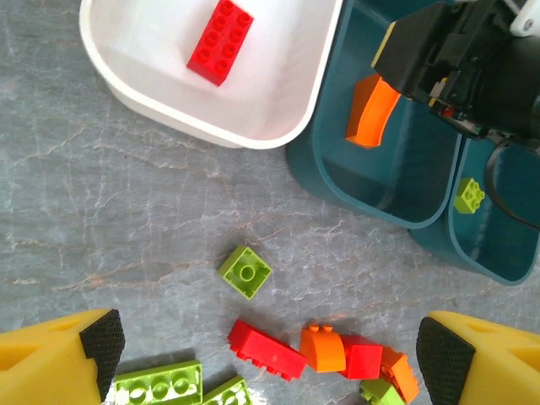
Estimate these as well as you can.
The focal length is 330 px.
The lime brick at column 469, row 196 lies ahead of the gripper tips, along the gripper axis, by twenty-nine centimetres.
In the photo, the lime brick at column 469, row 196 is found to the right of the gripper.
